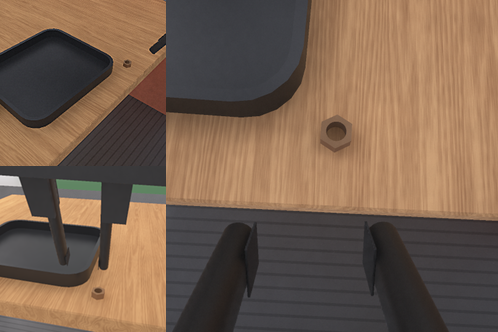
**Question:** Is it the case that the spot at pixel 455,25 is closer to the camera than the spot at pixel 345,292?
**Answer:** yes

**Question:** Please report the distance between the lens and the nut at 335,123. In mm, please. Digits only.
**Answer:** 210

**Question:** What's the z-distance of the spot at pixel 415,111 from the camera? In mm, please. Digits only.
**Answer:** 220

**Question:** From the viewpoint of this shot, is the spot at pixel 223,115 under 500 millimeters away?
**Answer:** yes

